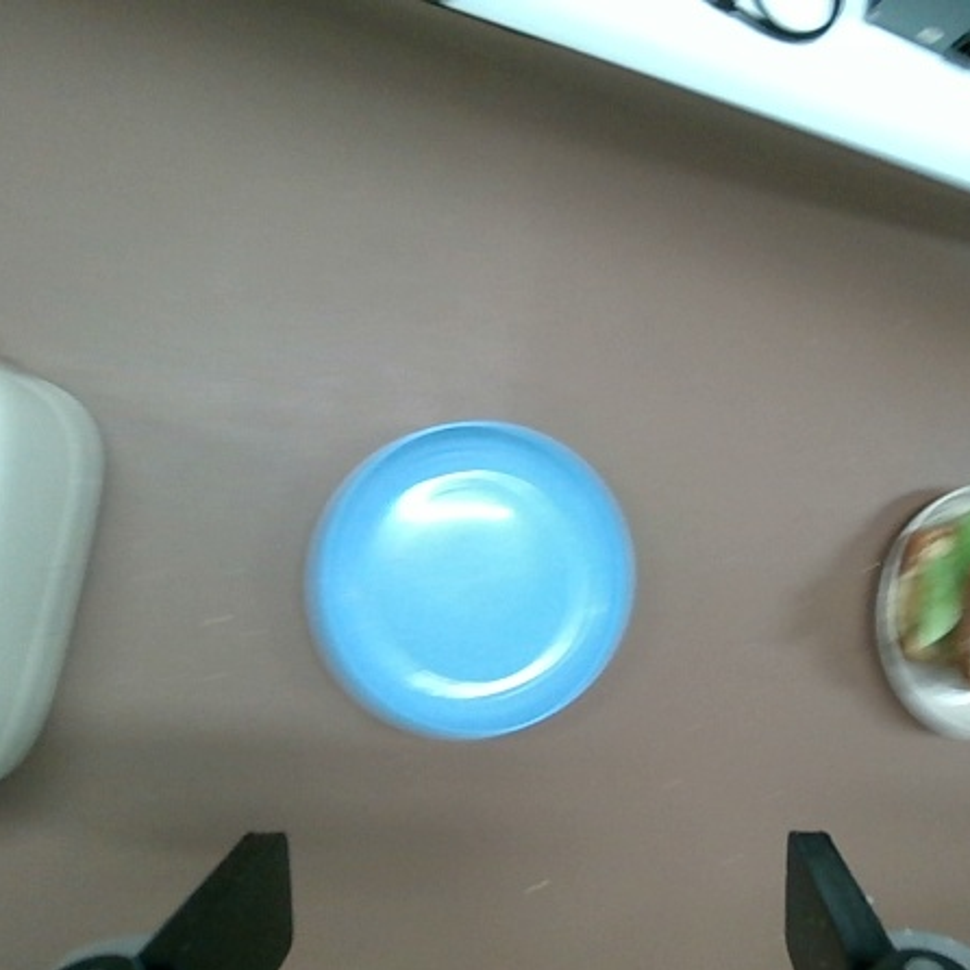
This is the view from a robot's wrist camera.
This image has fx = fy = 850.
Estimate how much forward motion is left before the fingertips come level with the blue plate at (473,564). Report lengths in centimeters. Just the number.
38.5
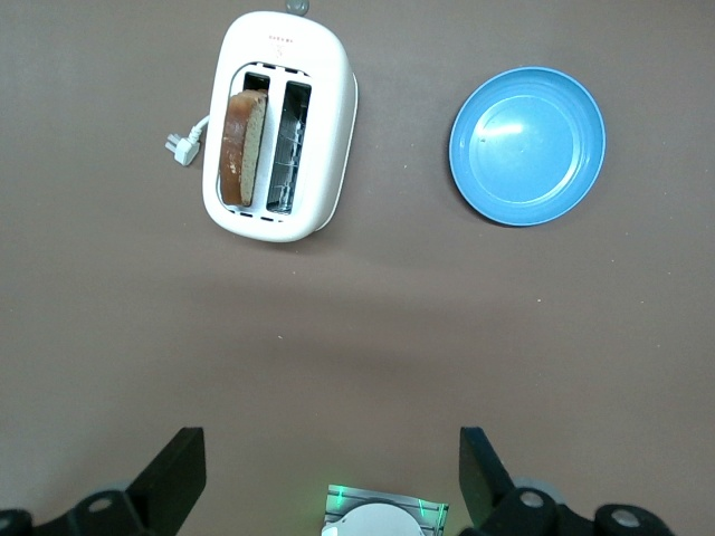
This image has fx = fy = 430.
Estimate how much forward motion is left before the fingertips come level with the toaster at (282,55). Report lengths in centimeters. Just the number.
26.9
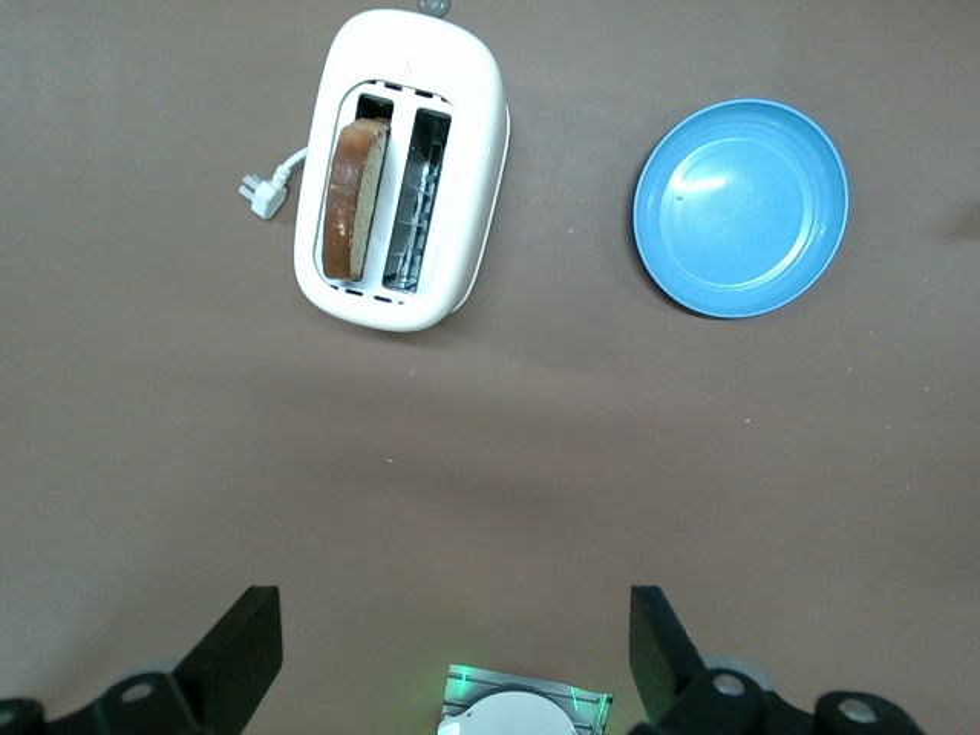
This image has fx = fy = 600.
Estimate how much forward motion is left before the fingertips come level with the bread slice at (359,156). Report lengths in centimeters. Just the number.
21.8
